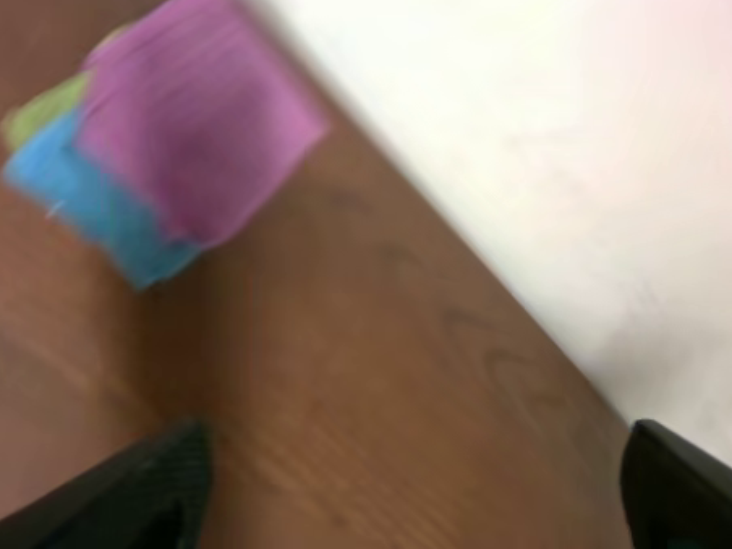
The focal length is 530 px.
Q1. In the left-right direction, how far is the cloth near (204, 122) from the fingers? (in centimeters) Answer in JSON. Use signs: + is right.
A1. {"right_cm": -13.4}

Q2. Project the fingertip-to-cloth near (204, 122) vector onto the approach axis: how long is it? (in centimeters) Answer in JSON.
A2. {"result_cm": 27.1}

